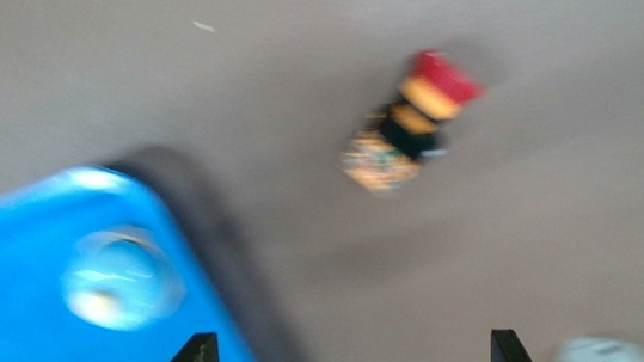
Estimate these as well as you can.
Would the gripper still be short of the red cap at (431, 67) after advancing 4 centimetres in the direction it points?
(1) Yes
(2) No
1
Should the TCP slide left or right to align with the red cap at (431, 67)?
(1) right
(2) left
1
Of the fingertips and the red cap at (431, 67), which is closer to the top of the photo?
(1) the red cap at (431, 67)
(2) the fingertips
1
